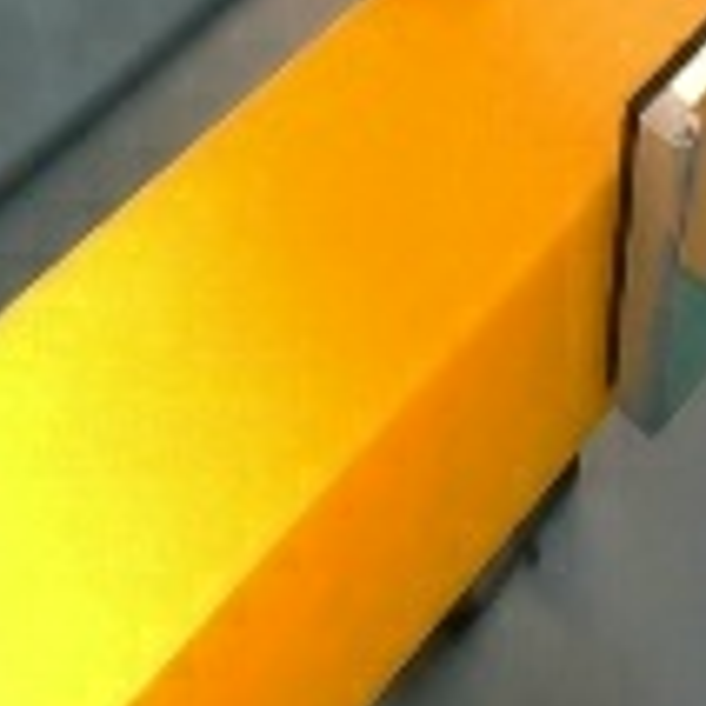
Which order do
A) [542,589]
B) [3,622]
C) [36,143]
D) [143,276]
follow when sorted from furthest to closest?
[36,143] > [542,589] > [143,276] > [3,622]

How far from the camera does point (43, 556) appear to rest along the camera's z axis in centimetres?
10.8

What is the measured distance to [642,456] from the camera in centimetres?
39.1

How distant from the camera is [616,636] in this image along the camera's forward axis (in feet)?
1.171

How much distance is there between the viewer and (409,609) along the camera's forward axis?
0.133m

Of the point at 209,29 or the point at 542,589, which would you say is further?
the point at 209,29

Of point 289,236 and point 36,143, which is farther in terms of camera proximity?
point 36,143

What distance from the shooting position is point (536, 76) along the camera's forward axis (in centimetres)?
13.8

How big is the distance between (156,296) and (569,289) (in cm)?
4.9

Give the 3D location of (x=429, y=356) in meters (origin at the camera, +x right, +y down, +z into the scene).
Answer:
(0.009, 0.000, 0.115)

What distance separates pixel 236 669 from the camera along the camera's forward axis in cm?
10.9

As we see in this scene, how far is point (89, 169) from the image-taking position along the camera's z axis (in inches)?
19.71

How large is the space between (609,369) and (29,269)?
0.373m

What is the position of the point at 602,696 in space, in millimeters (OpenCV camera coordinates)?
(86, 89, 347)

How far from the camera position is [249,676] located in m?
0.112

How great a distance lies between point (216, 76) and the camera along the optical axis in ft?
1.710

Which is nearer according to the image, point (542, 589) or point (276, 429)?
point (276, 429)

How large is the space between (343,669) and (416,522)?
0.016 m

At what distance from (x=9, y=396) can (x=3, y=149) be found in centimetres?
40.1

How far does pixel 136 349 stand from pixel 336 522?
0.027 metres

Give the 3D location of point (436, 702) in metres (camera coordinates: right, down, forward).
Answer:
(0.029, 0.091, 0.354)

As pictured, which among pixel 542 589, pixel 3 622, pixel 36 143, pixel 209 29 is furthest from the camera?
pixel 209 29

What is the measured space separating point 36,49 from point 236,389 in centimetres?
42.2
